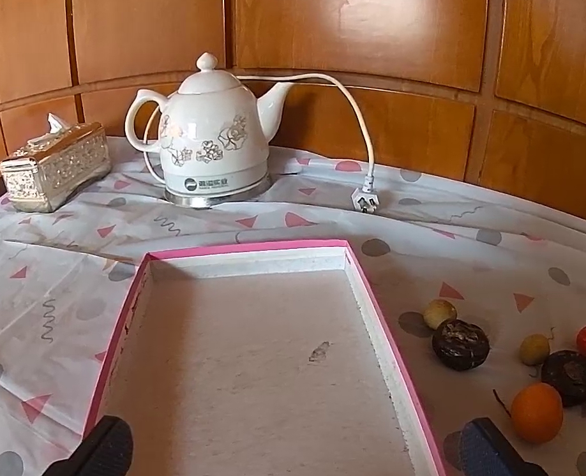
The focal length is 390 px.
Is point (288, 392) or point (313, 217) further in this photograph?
point (313, 217)

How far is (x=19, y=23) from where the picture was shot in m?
0.667

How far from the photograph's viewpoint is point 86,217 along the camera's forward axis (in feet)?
1.583

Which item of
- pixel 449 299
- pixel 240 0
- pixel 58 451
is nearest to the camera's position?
pixel 58 451

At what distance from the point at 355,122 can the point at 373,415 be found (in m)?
0.438

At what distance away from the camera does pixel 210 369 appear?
0.255 metres

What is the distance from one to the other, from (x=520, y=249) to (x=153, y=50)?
0.648 meters

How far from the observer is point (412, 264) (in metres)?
0.380

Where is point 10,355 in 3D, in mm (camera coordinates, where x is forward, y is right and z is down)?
(262, -244, 89)

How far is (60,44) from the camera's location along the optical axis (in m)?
0.662

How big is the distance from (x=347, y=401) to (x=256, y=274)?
0.158 m

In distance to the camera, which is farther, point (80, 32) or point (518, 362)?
point (80, 32)

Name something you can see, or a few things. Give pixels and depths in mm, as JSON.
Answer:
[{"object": "white electric kettle", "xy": [212, 137], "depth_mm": 463}, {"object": "empty pink-rimmed white tray", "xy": [288, 412], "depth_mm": 225}, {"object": "silver tissue box", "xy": [56, 166], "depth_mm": 526}]

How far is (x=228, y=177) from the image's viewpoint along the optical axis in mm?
494

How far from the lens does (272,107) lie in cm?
49.7

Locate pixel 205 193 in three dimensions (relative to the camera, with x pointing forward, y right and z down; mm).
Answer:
(498, -112, -60)

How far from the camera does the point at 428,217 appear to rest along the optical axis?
1.554ft

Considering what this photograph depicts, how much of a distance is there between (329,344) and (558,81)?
46.6cm
